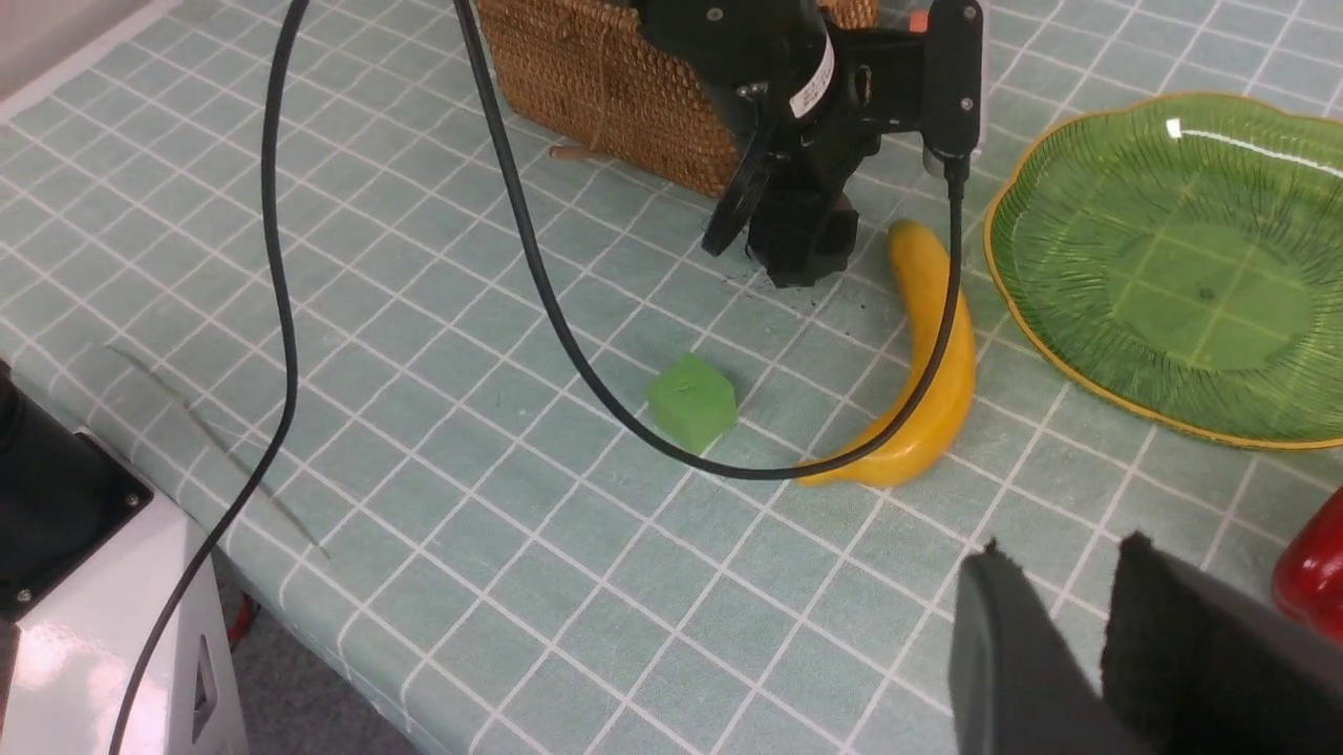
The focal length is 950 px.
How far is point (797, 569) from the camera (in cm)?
48.0
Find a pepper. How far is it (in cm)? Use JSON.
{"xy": [1307, 573], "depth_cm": 40.4}
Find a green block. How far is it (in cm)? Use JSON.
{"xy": [693, 400], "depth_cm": 50.7}
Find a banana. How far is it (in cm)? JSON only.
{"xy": [911, 452], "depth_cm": 47.9}
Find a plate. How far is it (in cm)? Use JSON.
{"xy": [1163, 227], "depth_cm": 57.5}
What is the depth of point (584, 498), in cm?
51.8
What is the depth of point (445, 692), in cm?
46.6
